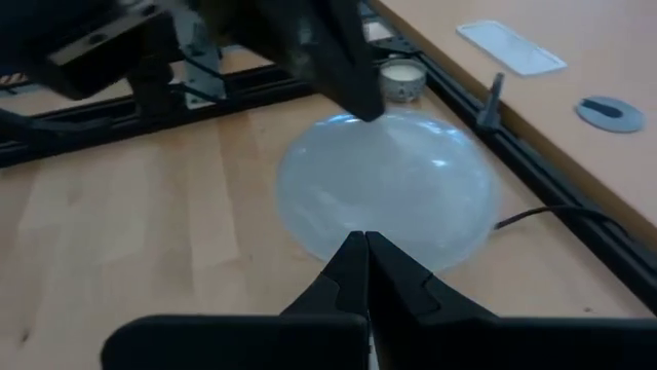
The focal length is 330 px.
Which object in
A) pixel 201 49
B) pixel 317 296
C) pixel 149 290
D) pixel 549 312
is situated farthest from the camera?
pixel 201 49

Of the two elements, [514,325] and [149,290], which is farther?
[149,290]

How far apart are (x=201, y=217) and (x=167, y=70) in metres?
0.209

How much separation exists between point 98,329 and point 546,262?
384mm

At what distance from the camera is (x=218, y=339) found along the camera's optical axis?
1.39 inches

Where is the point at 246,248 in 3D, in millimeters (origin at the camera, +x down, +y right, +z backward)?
(59, -81, -319)

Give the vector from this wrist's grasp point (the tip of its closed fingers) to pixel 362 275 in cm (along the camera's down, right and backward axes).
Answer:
(0.1, -0.4, 3.6)

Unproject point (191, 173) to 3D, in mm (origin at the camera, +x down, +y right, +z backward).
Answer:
(-15, -164, -391)

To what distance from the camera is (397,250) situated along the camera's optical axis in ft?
0.295

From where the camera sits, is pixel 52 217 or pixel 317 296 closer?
pixel 317 296

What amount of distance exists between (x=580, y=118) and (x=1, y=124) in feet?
2.283

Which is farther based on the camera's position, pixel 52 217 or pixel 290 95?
pixel 290 95

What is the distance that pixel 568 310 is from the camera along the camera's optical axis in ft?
0.859

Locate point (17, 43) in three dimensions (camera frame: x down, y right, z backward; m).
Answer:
(-0.048, -0.106, -0.112)

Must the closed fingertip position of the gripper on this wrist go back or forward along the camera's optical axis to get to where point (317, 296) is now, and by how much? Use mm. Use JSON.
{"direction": "back", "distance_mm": 45}

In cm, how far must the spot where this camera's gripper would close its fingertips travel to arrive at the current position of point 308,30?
8.7

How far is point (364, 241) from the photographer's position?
0.097m

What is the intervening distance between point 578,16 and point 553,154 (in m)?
0.432

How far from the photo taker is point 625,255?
0.279 metres

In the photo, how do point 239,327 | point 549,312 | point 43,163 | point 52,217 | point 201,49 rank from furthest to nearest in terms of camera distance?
1. point 201,49
2. point 43,163
3. point 52,217
4. point 549,312
5. point 239,327

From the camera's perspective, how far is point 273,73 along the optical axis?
1.628 ft

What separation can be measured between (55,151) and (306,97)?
0.331 m

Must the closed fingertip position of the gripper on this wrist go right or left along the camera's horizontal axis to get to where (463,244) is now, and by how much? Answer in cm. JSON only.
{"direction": "right", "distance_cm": 4.5}

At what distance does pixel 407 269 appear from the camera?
7.7 cm

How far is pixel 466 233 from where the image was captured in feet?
0.468

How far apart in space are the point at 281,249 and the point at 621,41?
2.166ft

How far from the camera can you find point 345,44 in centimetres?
13.5
